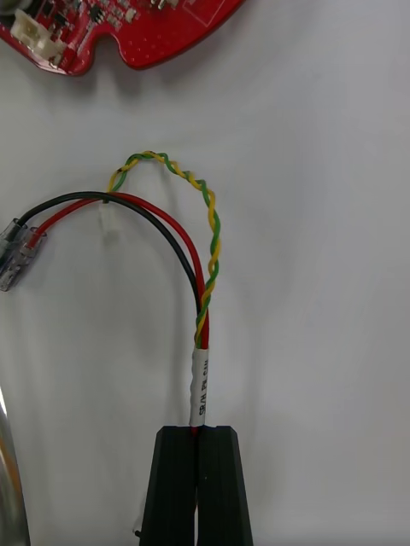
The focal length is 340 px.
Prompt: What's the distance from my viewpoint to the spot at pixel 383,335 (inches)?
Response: Somewhere near 4.7 in.

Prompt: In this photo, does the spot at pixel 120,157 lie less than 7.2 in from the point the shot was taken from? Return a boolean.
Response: True

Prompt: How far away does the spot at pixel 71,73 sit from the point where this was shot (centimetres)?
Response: 8.1 cm.

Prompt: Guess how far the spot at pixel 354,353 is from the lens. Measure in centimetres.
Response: Somewhere near 12.2 cm.

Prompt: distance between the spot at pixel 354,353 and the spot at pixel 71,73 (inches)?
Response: roughly 4.9 in

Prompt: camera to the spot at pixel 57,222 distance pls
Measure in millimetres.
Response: I'd say 103 mm.

